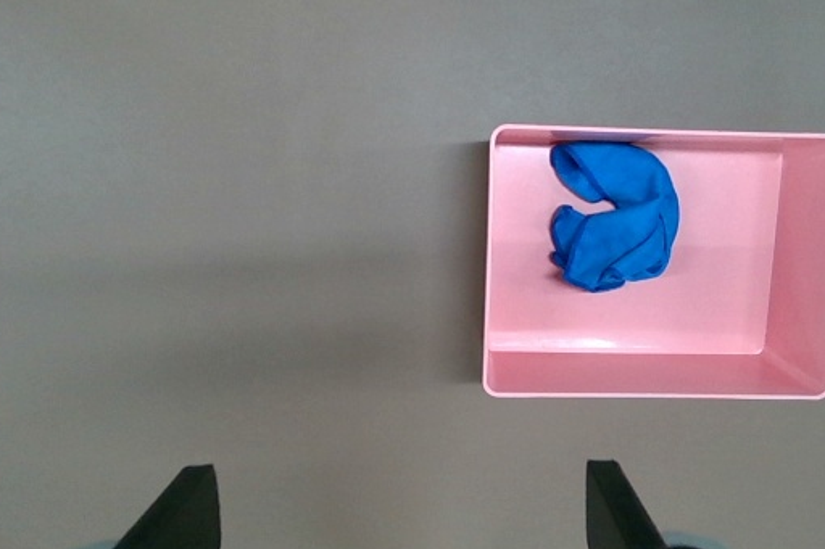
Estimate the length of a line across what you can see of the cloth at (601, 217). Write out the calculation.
Actual size: about 12.4 cm
Opposite edges: (553, 217), (679, 217)
Apparent size = 679 - 553 = 126 px
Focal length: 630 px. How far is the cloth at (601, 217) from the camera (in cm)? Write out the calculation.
Distance from the camera = focal length * actual size / apparent size = 630 * 12.4 / 126 = 62.0 cm
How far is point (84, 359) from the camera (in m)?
0.661
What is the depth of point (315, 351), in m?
0.664
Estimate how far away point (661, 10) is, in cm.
61.9
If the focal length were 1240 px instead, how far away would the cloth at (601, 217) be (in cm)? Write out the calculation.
Distance from the camera = focal length * actual size / apparent size = 1240 * 12.4 / 126 = 122.0 cm
